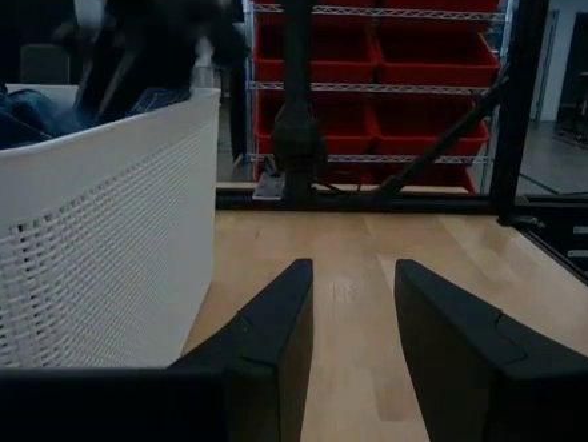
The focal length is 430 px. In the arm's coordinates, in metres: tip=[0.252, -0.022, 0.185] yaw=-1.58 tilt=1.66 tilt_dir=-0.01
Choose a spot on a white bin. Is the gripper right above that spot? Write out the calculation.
White bin: at (52, 233)
Going straight down, the gripper lands: below the image
Gap right in the image ≈ -0.109 m
Gap up in the image ≈ 0.050 m
Image right, in the arm's axes = (cos(yaw), sin(yaw)) = (cos(-1.58), sin(-1.58)) = (-0.009, -1.000)
Image up, in the arm's axes = (-sin(yaw), cos(yaw)) = (1.000, -0.009)
Move = gap right × image right + gap up × image up = -0.109 × (-0.009, -1.000) + 0.050 × (1.000, -0.009) = (0.051, 0.109) m
Target = tip + move = (0.252, -0.022) + (0.051, 0.109) = (0.303, 0.087) m
Distance to move = √(0.051² + 0.109²) = 0.120 m
Lined up (within 0.02 m)? 0.120 ≥ 0.02, so no
